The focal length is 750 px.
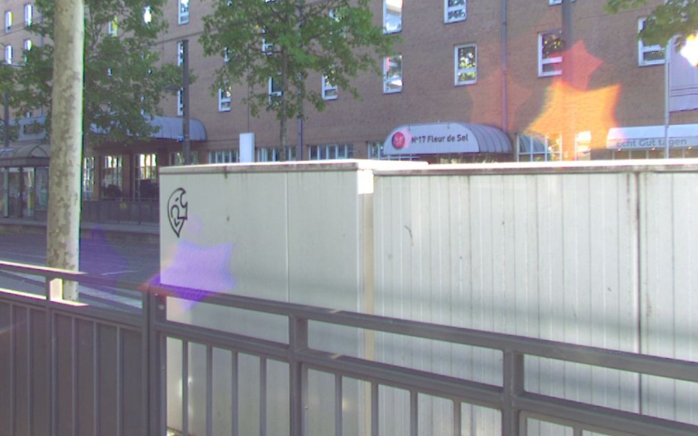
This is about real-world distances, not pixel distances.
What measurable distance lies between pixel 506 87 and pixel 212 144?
1876cm

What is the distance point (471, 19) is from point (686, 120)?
9686 mm

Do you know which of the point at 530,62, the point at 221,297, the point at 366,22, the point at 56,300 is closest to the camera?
the point at 56,300

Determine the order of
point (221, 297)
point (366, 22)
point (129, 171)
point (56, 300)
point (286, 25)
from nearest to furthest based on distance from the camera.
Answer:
point (56, 300) < point (221, 297) < point (366, 22) < point (286, 25) < point (129, 171)

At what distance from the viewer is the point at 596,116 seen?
29021 millimetres

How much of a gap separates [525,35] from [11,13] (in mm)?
45348

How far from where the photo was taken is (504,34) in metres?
31.2

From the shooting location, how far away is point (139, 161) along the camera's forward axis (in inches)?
1892

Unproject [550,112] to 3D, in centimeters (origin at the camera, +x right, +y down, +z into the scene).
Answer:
(793, -408, 3011)

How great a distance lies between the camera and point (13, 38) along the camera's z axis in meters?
58.4

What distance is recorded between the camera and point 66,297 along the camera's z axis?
380 inches

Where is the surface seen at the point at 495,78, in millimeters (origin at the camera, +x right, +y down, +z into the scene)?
(6102, -5704, 31533)

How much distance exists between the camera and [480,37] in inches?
1254

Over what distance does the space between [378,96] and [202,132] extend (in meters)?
12.8

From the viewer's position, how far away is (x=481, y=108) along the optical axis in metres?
32.0

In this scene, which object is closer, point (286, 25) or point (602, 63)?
point (286, 25)

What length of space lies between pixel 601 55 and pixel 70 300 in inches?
958

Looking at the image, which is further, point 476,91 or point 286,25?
point 476,91

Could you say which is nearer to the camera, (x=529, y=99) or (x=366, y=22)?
(x=366, y=22)

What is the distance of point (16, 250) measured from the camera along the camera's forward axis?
65.0 feet

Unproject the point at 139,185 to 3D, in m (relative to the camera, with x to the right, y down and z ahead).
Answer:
(-13.80, -2.07, 48.19)

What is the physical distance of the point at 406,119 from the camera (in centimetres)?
3438

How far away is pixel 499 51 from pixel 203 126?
1928cm
